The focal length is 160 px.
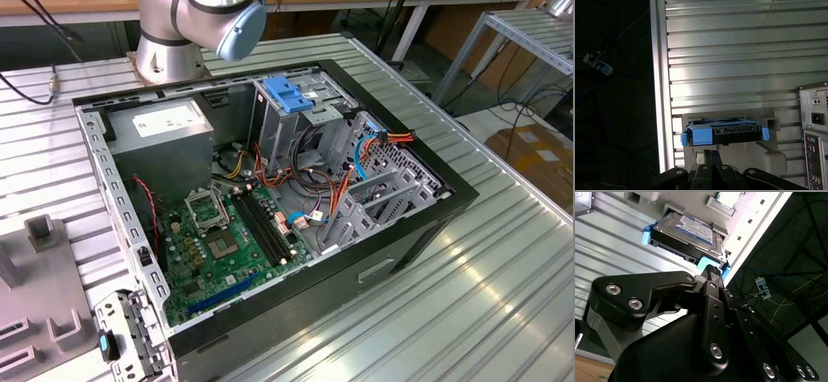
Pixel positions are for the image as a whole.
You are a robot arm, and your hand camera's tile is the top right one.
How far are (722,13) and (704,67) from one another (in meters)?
0.139

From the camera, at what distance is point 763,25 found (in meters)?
0.379

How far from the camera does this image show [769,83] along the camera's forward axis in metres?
0.374

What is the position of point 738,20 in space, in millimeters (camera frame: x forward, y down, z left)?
(379, -187, -90)

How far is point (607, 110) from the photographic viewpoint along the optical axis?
116.9 cm

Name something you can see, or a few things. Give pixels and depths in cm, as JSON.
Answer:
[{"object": "ribbed metal desk", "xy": [733, 59], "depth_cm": 37.5}, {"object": "disk", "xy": [733, 132], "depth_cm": 21.4}, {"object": "computer case", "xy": [812, 135], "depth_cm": 32.7}, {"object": "pale grey holder", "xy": [774, 156], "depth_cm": 22.2}]

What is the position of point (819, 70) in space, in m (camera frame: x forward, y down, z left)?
(0.377, -0.064, -0.287)

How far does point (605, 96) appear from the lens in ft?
3.844

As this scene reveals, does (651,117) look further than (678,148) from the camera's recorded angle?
Yes

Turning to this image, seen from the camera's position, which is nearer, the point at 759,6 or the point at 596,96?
the point at 759,6

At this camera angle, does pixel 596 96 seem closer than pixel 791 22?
No

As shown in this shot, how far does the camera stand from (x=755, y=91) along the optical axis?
1.222 feet

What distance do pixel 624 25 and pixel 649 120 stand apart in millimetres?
760

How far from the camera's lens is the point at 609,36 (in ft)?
3.904

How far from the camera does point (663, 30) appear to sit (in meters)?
0.374

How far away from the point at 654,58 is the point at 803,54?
36.0cm

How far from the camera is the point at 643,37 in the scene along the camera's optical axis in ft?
3.938

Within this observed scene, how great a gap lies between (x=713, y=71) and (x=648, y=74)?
930 mm
